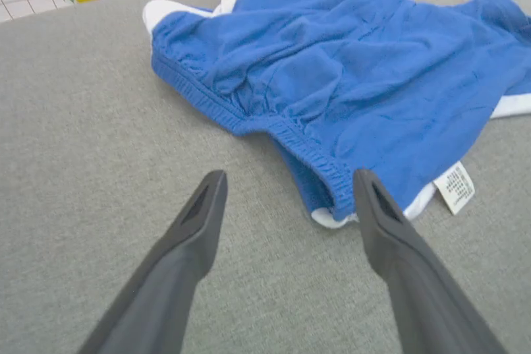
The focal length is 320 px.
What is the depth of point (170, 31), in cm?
23.2
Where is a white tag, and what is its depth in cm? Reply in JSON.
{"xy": [454, 184], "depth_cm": 20.9}
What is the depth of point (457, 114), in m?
0.234
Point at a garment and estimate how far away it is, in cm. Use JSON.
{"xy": [373, 75], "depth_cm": 23.8}
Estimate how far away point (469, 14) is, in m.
0.308
